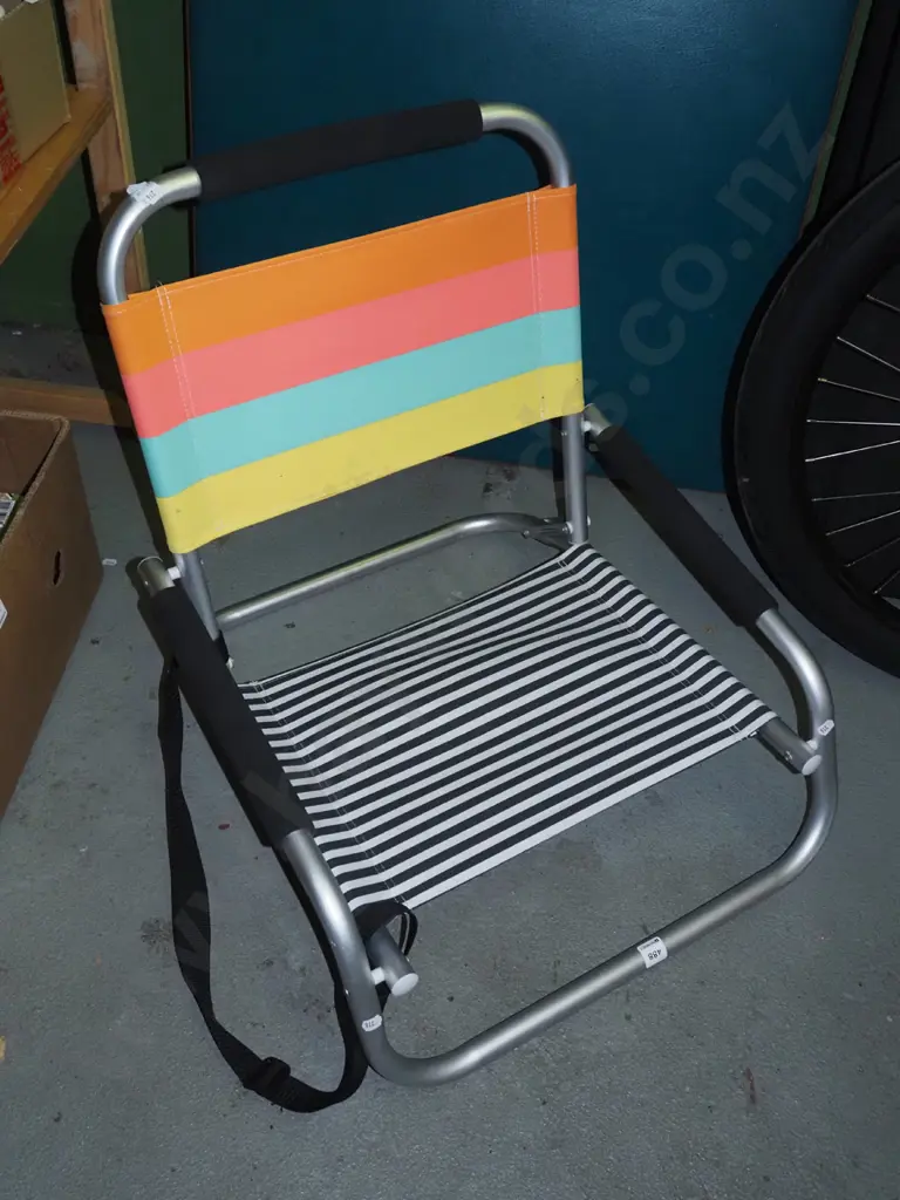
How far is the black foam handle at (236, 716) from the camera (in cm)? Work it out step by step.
Endpoints: (150, 585), (285, 838)
Physical span ≈ 25.3 cm
Apparent span = √((285 - 150)² + (838 - 585)²) = 287 px
Focal length ≈ 1110 px
Distance = focal length × physical span / apparent span = 1110 × 25.3 / 287 = 97.9 cm
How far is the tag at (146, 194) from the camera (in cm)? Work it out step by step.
Endpoints: (126, 194), (161, 194)
Physical span ≈ 2.9 cm
Apparent span = 161 - 126 = 35 px
Distance = focal length × physical span / apparent span = 1110 × 2.9 / 35 = 92.0 cm
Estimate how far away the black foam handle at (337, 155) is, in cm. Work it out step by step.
Endpoints: (200, 180), (482, 116)
Physical span ≈ 25.5 cm
Apparent span = √((482 - 200)² + (180 - 116)²) = 289 px
Distance = focal length × physical span / apparent span = 1110 × 25.5 / 289 = 97.9 cm
